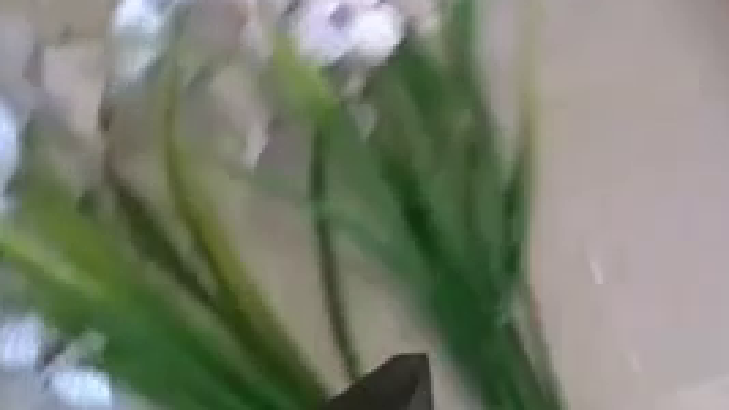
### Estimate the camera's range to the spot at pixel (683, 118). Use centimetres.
Somewhere near 26.2 cm.

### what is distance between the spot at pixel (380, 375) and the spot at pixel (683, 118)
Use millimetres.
Close to 198 mm.

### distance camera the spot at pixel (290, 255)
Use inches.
Estimated at 10.2 in.

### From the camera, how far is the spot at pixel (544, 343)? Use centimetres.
I'd say 23.2 cm.

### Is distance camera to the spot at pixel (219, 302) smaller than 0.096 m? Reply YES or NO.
NO

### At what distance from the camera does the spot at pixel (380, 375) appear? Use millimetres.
Approximately 95 mm.

